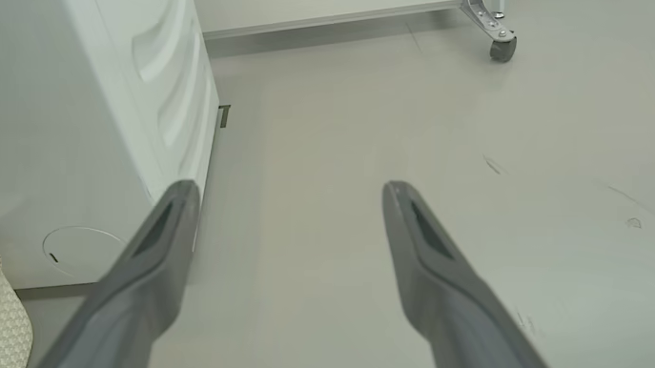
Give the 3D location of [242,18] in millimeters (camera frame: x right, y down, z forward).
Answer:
(-198, -379, 1049)

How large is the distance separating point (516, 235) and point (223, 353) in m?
0.413

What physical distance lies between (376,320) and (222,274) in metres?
0.219

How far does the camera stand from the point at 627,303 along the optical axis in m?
0.565

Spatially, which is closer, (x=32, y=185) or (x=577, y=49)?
(x=32, y=185)

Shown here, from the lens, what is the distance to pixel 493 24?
1.030 metres

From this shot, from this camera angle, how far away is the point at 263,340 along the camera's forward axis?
1.823ft

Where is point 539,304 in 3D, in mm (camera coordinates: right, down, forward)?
(245, 141, 574)

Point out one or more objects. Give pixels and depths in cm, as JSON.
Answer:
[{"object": "washing machine", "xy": [82, 48], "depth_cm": 38.7}]

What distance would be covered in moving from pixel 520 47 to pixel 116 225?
90.6cm

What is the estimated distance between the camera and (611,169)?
73.8cm

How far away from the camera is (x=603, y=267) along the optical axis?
0.606 meters

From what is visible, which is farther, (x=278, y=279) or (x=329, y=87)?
(x=329, y=87)

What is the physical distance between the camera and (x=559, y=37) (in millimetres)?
1063

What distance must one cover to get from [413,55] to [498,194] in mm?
467

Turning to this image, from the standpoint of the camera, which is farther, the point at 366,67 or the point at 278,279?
the point at 366,67

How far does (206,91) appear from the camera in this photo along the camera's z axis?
84.8cm

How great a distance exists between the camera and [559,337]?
539mm
